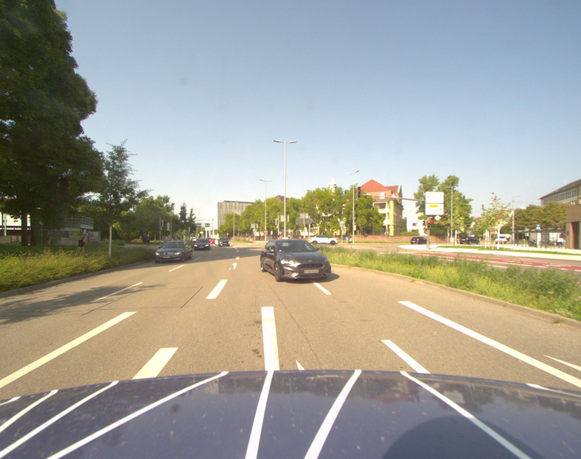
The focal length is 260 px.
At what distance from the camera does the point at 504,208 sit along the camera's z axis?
2741 centimetres

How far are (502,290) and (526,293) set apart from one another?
540 millimetres

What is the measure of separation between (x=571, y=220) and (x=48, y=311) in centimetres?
4275

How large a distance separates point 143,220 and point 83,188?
32087 mm

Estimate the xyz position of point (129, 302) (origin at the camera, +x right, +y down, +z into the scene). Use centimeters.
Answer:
(-440, 199, 663)

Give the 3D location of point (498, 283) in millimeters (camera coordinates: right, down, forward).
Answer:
(4835, 1269, 6424)

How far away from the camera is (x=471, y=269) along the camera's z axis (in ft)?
25.9

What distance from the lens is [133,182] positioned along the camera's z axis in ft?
47.3

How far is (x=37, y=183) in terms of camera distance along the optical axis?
14.2 meters

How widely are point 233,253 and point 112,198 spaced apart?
13.2 m

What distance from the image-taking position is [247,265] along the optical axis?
47.2ft

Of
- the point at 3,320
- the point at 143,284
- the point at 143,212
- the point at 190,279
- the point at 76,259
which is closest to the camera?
the point at 3,320

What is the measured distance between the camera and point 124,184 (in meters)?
13.5

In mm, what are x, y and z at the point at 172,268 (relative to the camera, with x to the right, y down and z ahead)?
(-6570, 2182, 13746)

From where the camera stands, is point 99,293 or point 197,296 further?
point 99,293

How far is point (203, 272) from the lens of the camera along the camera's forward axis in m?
12.1

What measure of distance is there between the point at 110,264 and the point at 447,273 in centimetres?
1437

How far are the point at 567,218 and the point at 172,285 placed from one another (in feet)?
132

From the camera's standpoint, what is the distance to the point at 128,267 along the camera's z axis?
1381 centimetres

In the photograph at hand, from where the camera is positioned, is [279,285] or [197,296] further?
[279,285]

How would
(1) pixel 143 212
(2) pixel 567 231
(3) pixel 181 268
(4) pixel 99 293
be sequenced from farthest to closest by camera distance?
(1) pixel 143 212 > (2) pixel 567 231 > (3) pixel 181 268 > (4) pixel 99 293

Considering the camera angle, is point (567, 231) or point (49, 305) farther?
point (567, 231)

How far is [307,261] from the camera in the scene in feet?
30.4
